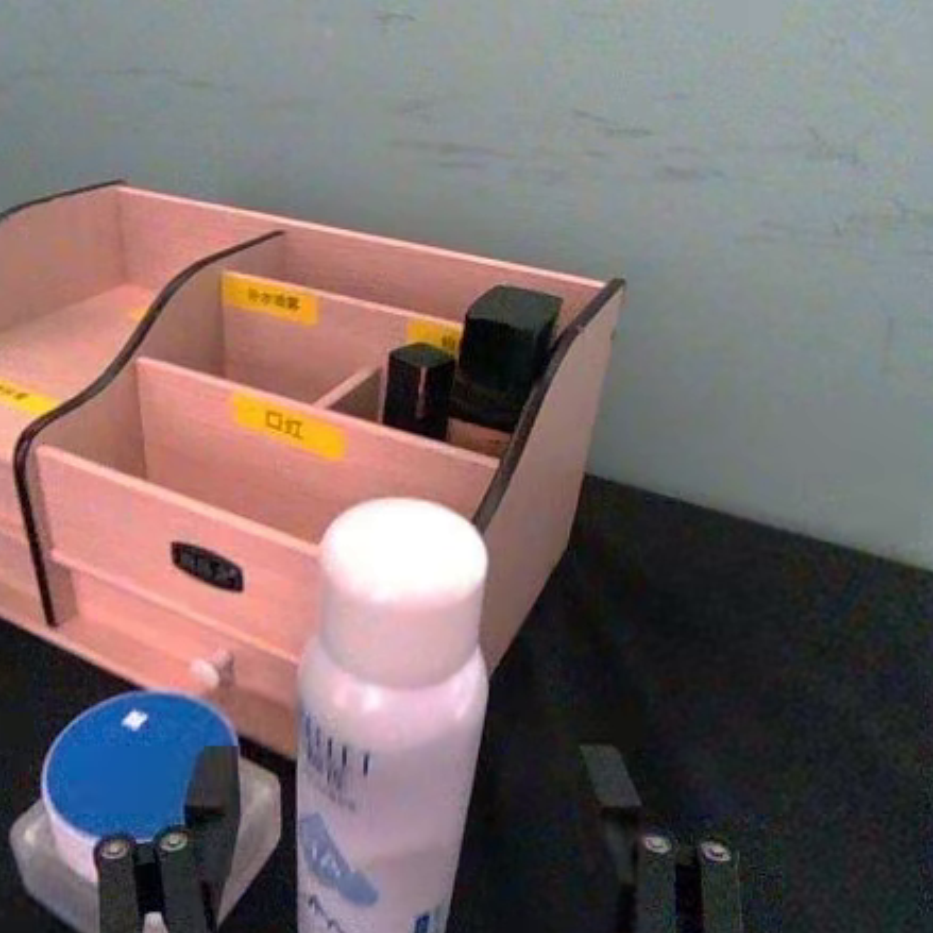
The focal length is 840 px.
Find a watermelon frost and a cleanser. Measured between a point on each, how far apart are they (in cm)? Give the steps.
Watermelon frost: at (130, 791), depth ≈ 22.6 cm
Cleanser: at (385, 723), depth ≈ 17.4 cm
Difference across the image ≈ 7.5 cm
Depth difference = 22.6 - 17.4 = 5.2 cm
Straight-line distance = √(difference across the image² + depth difference²) = √(7.5² + 5.2²) = 9.1 cm
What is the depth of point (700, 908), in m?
0.125
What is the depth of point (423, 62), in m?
0.431
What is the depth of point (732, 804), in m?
0.294
